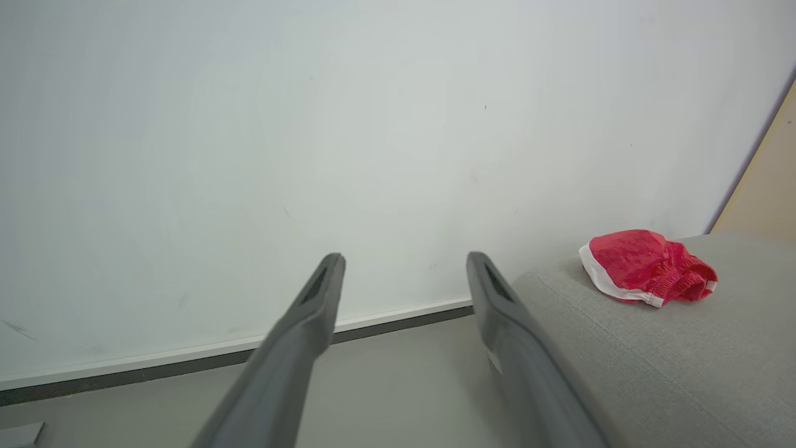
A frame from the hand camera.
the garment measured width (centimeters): 11
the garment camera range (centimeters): 46
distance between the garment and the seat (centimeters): 14
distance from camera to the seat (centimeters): 41
